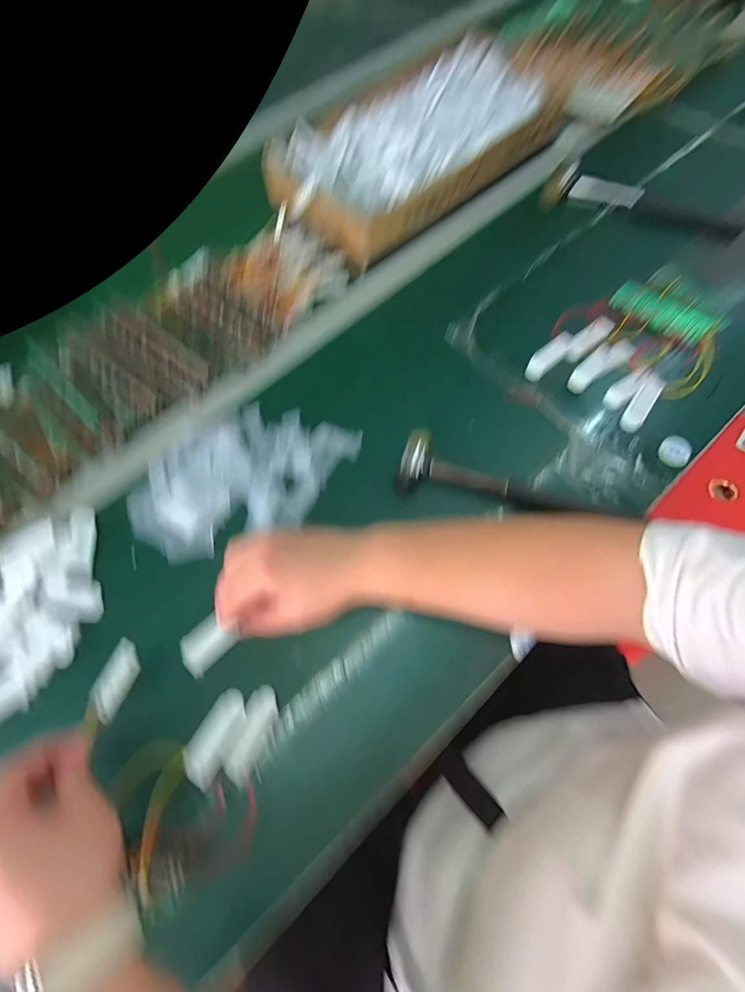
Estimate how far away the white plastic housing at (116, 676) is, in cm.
31.8
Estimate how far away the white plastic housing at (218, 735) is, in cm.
32.3
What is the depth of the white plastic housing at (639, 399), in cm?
41.9
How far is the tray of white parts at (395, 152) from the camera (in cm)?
56.6
